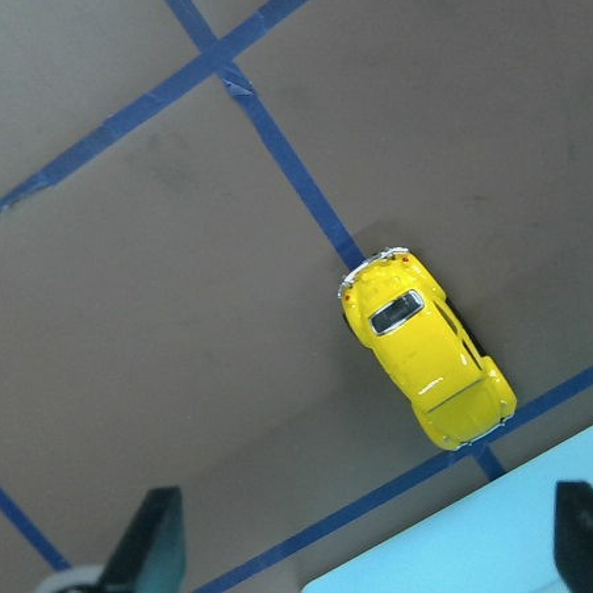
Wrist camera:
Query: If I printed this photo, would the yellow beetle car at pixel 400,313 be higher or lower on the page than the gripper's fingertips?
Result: higher
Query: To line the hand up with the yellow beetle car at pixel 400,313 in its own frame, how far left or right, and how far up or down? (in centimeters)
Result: 2.4 cm right, 2.8 cm up
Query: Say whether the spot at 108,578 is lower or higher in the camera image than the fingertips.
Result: lower
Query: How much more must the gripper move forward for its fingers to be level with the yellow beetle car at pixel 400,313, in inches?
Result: 4.7 in
